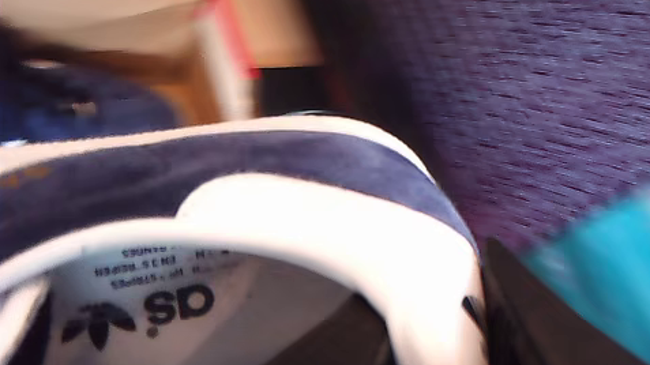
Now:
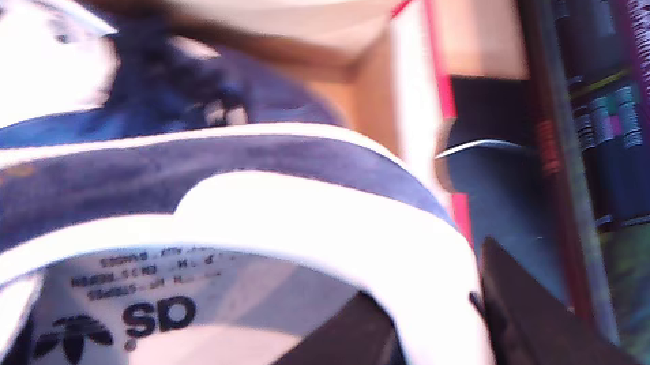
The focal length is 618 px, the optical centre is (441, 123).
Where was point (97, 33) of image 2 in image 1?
out of view
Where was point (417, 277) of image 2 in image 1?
moved
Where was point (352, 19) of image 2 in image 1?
[165, 25]
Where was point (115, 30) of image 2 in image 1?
out of view
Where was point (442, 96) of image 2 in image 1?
[247, 66]
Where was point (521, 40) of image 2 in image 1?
[306, 22]
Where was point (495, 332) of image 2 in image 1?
on the gripper
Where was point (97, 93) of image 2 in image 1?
out of view
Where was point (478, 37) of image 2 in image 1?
[287, 37]
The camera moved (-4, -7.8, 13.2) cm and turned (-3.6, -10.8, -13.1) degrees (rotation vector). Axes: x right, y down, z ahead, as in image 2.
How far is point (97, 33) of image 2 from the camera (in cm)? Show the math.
Match in image 1: out of view, so can't triangulate
Depth ~ 27.9 cm
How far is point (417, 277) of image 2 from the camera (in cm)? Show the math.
Match in image 1: it moved, so can't triangulate
Depth ~ 9.5 cm
